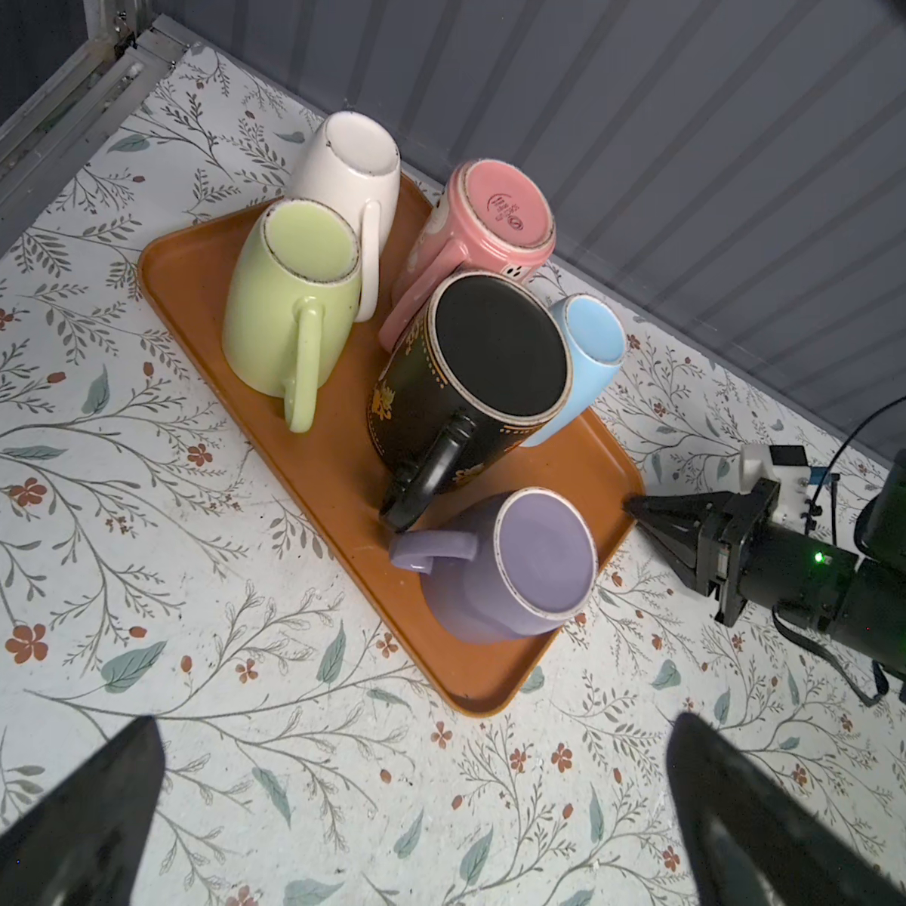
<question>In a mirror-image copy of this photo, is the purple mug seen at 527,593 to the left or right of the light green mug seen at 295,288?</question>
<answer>left</answer>
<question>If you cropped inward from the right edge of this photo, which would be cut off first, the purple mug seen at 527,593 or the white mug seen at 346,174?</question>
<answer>the purple mug</answer>
